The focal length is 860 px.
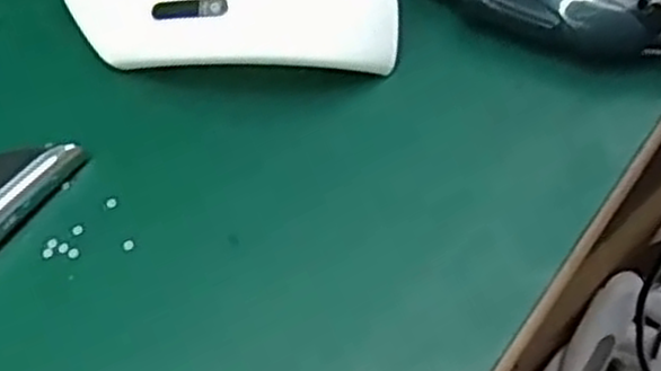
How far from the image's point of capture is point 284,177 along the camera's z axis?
39.6cm

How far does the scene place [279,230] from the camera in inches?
15.12

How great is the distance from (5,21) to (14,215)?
0.373 feet

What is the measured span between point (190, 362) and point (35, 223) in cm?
10.1

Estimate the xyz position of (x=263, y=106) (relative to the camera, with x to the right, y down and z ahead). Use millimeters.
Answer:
(-32, -38, 412)

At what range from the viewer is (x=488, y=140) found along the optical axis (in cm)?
39.6

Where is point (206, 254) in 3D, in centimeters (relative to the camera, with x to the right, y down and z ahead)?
(-5.3, 2.9, 37.6)

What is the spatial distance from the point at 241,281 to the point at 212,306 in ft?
0.052

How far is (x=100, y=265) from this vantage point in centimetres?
37.6

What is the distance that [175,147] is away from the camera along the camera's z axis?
40.4 cm

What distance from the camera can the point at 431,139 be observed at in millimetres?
399

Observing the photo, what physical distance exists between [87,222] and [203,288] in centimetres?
6.4

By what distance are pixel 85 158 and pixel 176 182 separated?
0.151 feet

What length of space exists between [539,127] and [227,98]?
148mm

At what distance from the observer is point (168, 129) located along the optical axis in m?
0.409

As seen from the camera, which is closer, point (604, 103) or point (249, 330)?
point (249, 330)

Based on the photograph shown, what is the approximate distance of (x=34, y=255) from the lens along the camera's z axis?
383 mm

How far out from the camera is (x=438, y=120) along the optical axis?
405 millimetres

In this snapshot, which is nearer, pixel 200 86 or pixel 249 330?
pixel 249 330

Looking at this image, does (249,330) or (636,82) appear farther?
(636,82)

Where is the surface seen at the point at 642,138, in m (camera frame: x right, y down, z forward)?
(0.140, -0.021, 0.382)
